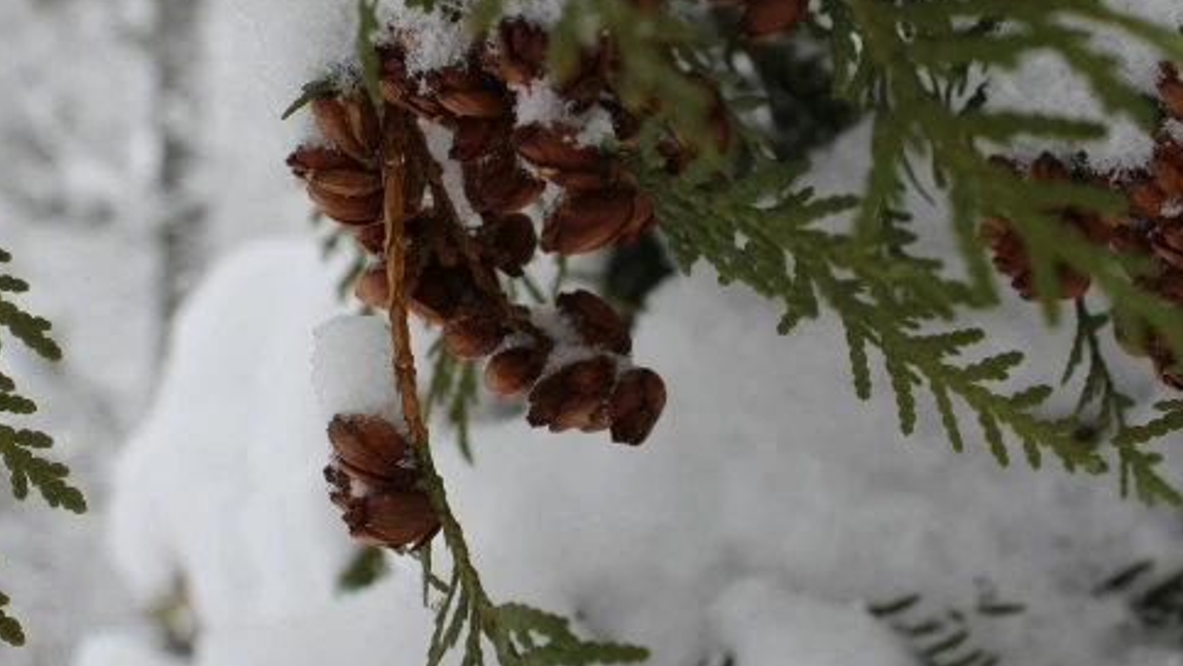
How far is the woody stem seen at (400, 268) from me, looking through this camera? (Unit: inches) 6.3 inches
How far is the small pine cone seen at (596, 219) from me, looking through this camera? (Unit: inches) 6.0 inches
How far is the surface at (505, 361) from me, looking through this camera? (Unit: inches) 6.4 inches
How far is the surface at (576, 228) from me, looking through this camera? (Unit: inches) 6.0 inches
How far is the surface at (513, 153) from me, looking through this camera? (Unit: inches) 6.3 inches
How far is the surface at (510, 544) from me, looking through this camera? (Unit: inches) 9.5 inches
